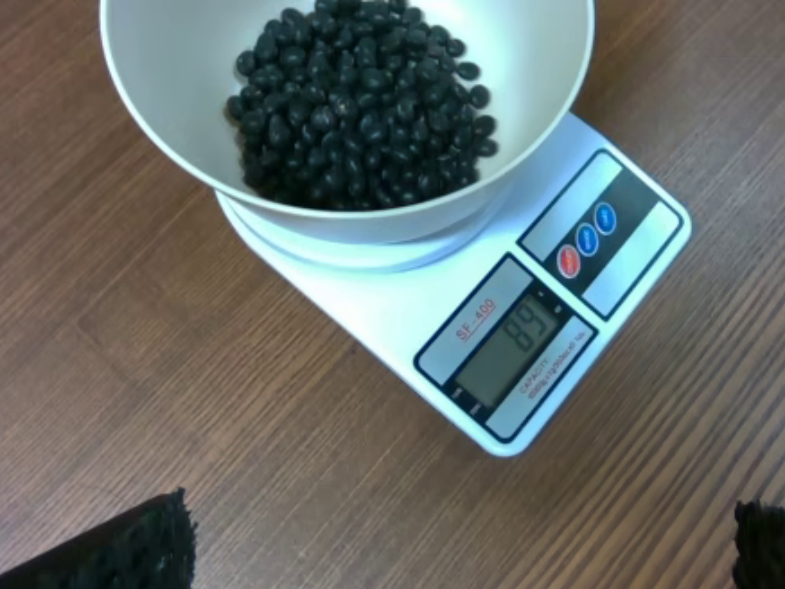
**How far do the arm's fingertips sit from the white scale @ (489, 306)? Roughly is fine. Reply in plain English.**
roughly 172 mm

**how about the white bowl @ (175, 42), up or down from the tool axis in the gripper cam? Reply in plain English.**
Looks like up.

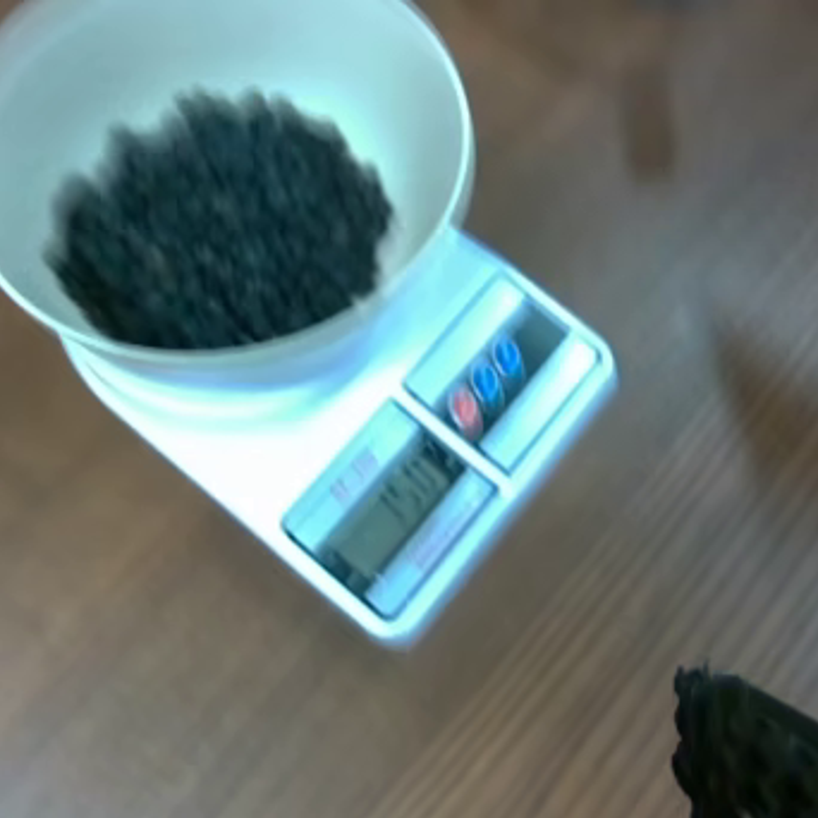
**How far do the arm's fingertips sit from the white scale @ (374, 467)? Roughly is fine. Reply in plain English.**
roughly 205 mm

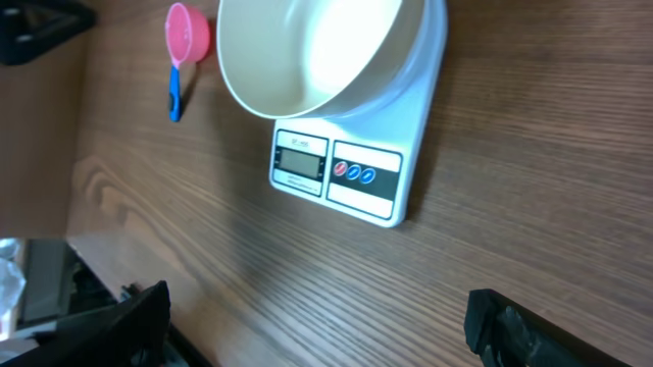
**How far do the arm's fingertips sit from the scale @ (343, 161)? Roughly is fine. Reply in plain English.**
roughly 202 mm

